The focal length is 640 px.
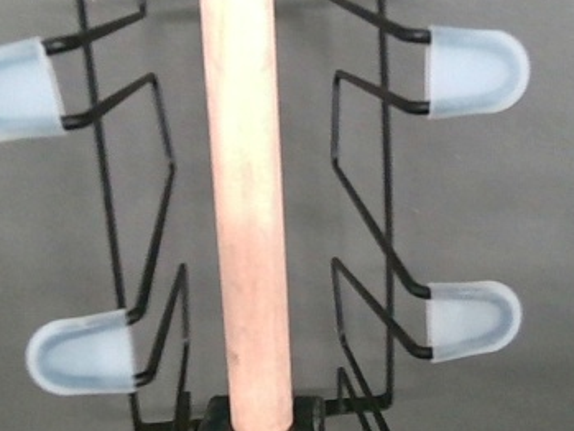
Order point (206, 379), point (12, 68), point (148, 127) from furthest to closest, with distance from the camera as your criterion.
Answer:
point (206, 379) > point (148, 127) > point (12, 68)

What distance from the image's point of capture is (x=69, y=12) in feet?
1.093

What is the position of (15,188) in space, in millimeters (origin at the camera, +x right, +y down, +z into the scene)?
(-146, -15, 347)

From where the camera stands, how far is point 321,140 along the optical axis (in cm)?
34.9

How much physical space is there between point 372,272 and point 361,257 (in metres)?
0.011

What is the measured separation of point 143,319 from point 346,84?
0.173 meters

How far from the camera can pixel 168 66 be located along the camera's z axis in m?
0.340

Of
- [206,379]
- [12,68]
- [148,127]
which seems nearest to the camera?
[12,68]

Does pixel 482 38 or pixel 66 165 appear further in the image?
pixel 66 165

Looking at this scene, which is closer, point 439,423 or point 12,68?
point 12,68

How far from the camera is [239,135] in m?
0.131

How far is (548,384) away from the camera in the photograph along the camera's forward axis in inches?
15.02

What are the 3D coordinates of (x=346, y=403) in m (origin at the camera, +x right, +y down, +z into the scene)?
(0.035, 0.110, 0.372)

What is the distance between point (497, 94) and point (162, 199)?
233 mm

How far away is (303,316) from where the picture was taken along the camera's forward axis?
0.365 metres

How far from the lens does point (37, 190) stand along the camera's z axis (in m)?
0.348

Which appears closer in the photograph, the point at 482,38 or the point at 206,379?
the point at 482,38

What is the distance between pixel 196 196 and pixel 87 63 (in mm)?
88

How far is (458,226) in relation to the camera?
36.2 cm

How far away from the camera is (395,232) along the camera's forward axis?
14.20 inches

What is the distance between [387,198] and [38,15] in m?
0.208

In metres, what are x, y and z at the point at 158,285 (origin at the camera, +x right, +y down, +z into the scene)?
(-0.072, 0.039, 0.359)

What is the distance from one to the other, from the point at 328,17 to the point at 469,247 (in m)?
0.151
